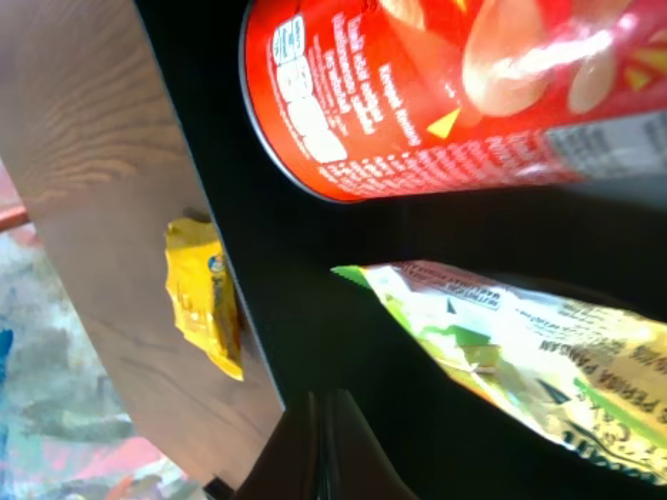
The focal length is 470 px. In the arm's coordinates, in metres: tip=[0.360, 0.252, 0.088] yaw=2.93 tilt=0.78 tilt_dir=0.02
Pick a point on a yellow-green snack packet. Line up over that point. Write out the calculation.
Yellow-green snack packet: at (629, 390)
Where the gripper would land: (468, 290)
Error right in the picture ≈ 0.043 m
Error up in the picture ≈ -0.006 m
Picture right, in the arm's axes = (cos(yaw), sin(yaw)) = (cos(2.93), sin(2.93)) = (-0.978, 0.210)
Picture up, in the arm's axes = (-sin(yaw), cos(yaw)) = (-0.210, -0.978)
Move = error right * picture right + error up * picture up = 0.043 * (-0.978, 0.210) + (-0.006) * (-0.210, -0.978) = (-0.041, 0.015) m
New position = tip + move = (0.360, 0.252) + (-0.041, 0.015) = (0.319, 0.267) m
Length of the move = sqrt((-0.041)^2 + 0.015^2) = 0.044 m
Lined up before the move (within 0.02 m)? 0.044 >= 0.02, so no
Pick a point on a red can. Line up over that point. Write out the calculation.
Red can: at (416, 97)
Where the gripper would land: (468, 290)
Error right in the picture ≈ -0.004 m
Error up in the picture ≈ 0.060 m
Picture right, in the arm's axes = (cos(yaw), sin(yaw)) = (cos(2.93), sin(2.93)) = (-0.978, 0.210)
Picture up, in the arm's axes = (-sin(yaw), cos(yaw)) = (-0.210, -0.978)
Move = error right * picture right + error up * picture up = -0.004 * (-0.978, 0.210) + 0.060 * (-0.210, -0.978) = (-0.009, -0.060) m
New position = tip + move = (0.360, 0.252) + (-0.009, -0.060) = (0.351, 0.192) m
Length of the move = sqrt((-0.009)^2 + (-0.060)^2) = 0.061 m
Lined up before the move (within 0.02 m)? 0.061 >= 0.02, so no
